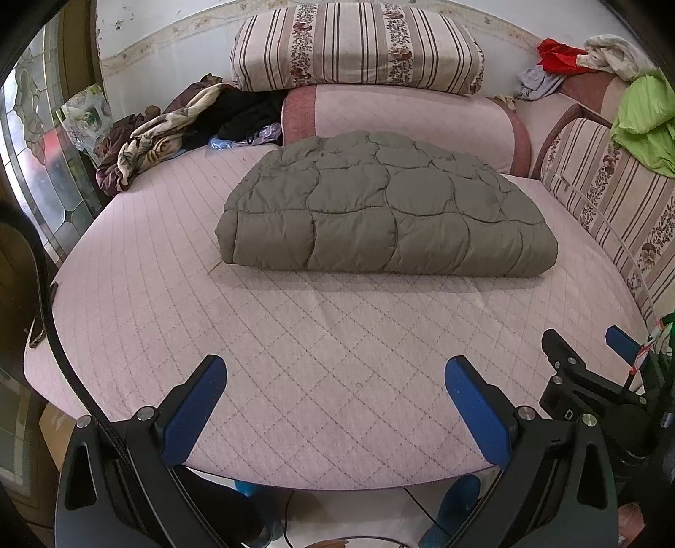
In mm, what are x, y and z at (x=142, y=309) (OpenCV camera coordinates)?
(-284, 39, 303)

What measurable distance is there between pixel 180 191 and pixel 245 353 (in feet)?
1.600

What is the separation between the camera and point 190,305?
31.2 cm

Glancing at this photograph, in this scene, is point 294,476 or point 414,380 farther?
point 414,380

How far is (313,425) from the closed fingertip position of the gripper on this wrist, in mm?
142

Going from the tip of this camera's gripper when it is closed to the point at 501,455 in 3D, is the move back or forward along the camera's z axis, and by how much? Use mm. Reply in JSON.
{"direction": "back", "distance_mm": 75}

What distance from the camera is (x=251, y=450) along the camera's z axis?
0.205 m

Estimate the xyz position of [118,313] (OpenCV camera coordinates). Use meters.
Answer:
(-0.336, 0.049, 0.295)

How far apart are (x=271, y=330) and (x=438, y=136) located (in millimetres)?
685

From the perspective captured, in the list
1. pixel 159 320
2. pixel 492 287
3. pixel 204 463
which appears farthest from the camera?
pixel 492 287

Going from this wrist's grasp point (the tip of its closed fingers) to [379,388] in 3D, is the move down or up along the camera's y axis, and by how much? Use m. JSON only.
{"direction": "down", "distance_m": 0.075}

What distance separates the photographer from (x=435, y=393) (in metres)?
0.243

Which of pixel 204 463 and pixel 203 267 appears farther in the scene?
pixel 203 267

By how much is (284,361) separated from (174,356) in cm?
14.0

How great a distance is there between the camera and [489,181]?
1.252 ft

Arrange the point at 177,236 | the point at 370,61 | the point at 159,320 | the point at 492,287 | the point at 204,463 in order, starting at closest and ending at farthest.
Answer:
the point at 204,463 → the point at 159,320 → the point at 492,287 → the point at 177,236 → the point at 370,61

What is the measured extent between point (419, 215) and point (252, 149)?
587 mm

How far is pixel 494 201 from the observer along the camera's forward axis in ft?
1.103

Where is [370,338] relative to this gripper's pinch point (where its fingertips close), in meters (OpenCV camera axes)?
(0.039, 0.029, 0.158)

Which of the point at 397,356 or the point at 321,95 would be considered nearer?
the point at 397,356

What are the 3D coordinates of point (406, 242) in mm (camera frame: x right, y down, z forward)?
(84, -47, 299)

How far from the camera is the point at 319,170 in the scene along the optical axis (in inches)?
13.93

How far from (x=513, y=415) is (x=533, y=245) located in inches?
13.62

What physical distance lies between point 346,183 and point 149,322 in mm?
331

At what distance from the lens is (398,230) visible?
299mm

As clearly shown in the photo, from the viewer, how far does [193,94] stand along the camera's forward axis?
622mm

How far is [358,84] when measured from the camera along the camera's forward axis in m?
0.602
